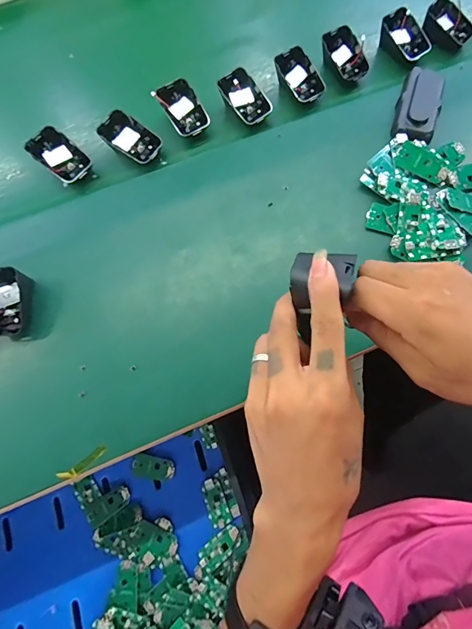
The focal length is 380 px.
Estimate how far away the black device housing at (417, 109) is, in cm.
47.1
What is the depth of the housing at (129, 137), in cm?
46.0
